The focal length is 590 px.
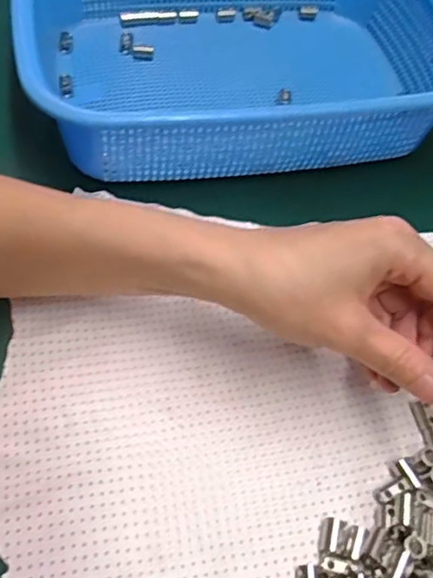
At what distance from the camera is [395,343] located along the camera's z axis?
24.9cm

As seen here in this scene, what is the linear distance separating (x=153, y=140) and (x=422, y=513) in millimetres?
234

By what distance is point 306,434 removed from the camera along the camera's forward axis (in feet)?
0.979

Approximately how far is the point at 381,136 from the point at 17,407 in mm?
267

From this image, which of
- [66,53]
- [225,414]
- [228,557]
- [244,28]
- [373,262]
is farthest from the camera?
[244,28]

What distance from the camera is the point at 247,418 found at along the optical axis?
29.9cm

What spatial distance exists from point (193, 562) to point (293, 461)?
6.5 cm

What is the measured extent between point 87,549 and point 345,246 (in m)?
0.171

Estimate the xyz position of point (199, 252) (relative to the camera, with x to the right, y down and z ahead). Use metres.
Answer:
(-0.007, -0.016, 0.246)

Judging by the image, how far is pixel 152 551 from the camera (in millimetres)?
263

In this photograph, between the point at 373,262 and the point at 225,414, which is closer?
the point at 373,262

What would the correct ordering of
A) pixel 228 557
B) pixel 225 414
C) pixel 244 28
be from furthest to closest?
pixel 244 28 > pixel 225 414 > pixel 228 557

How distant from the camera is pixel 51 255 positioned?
0.871 feet

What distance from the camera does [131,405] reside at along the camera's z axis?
0.296 metres

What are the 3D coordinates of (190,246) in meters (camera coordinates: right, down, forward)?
(-0.011, -0.018, 0.246)

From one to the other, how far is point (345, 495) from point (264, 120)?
201 mm

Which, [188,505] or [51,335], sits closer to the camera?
[188,505]

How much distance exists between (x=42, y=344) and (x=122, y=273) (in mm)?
74

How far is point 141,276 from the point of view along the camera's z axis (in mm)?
262

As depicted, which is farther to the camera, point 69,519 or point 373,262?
point 69,519

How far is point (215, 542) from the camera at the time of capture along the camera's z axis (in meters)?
0.268

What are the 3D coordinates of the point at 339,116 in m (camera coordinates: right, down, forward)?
(0.072, -0.101, 0.339)

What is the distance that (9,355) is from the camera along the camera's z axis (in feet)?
0.990
